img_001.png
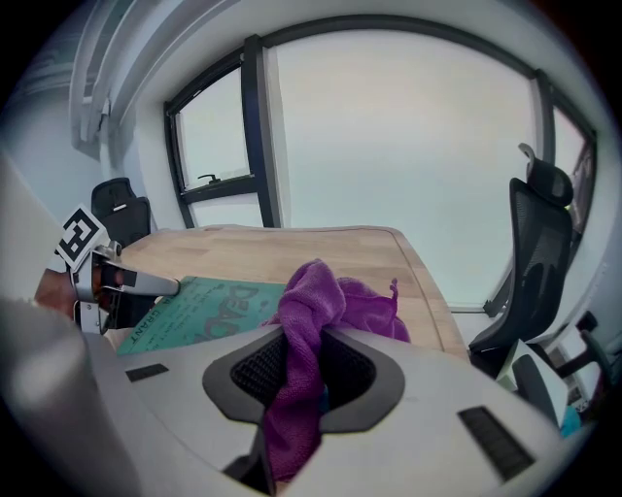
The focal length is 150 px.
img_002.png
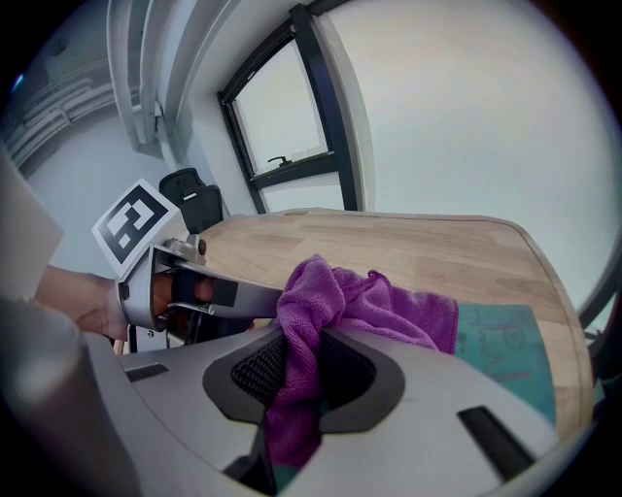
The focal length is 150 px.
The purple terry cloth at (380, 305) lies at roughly 11.0 centimeters from the camera.
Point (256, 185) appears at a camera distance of 119.9 centimeters.
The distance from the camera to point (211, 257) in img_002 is 42.0 centimeters.
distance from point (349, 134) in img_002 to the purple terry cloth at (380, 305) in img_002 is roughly 73.4 centimeters
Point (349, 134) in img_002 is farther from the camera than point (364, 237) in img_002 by 26.0 centimeters.
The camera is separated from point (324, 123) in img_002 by 55.2 centimeters.
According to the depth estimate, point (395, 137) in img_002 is 48.6 centimeters from the camera.
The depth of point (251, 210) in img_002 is 129.6 centimeters.
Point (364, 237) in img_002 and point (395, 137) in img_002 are 58.0 centimeters apart.
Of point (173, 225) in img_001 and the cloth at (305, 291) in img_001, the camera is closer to the cloth at (305, 291) in img_001.
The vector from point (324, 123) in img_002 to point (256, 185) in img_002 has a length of 84.7 centimeters.
